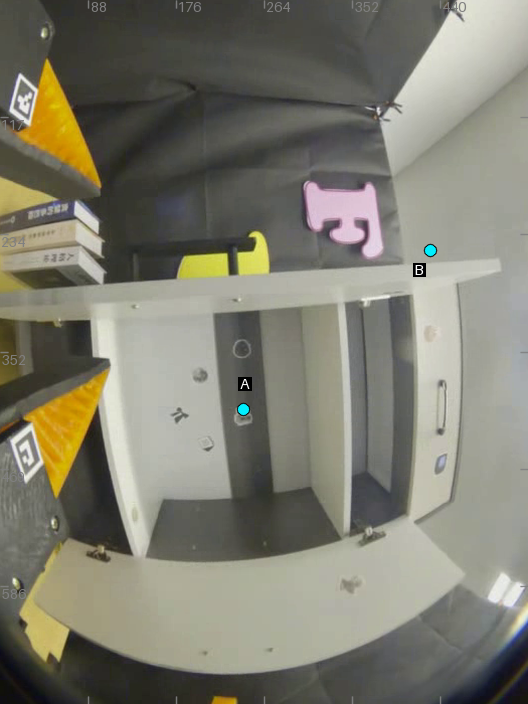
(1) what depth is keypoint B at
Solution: approximately 2194 millimetres
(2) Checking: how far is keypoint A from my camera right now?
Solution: approximately 869 millimetres
